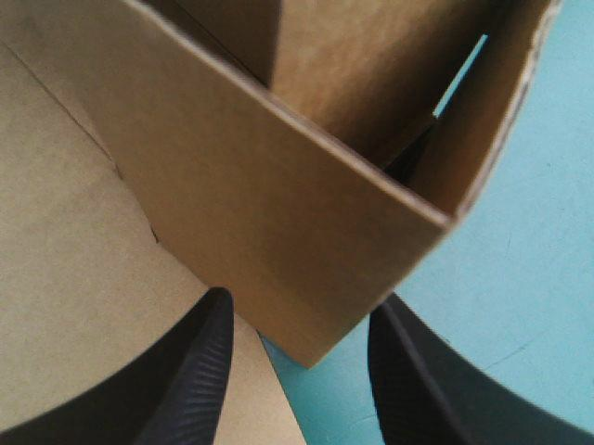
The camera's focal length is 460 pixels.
Please tell me the depth of the spot at (542, 57) as seen from the camera. Answer in a sentence. Answer: Looking through the camera, the spot at (542, 57) is about 29.5 cm away.
Does the spot at (492, 246) lie farther from the camera than the spot at (141, 359)? Answer: yes
So how far away from us is the spot at (439, 267) in this picture? Answer in a sentence. Answer: The camera sees the spot at (439, 267) at a depth of 24.4 cm.
How far is the spot at (141, 359) away from the spot at (534, 318)? Answer in a sentence. Answer: Taking depth into account, the spot at (141, 359) and the spot at (534, 318) are 21.7 cm apart.
In this picture, how far from the camera is the spot at (534, 318)? Answer in a sentence. Answer: The distance between the camera and the spot at (534, 318) comes out to 23.7 cm.
Quick check: how far is the spot at (492, 246) from the spot at (313, 401)? Answer in a sentence. Answer: The spot at (492, 246) and the spot at (313, 401) are 12.5 cm apart.
